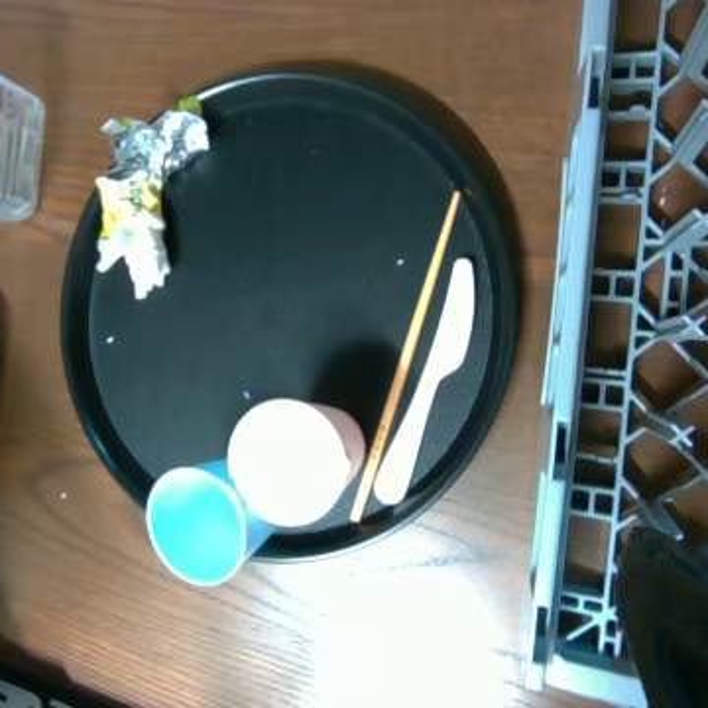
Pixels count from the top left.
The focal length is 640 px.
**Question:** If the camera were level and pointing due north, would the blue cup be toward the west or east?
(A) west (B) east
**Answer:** (A)

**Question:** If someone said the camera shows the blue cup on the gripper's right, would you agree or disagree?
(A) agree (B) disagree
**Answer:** (B)

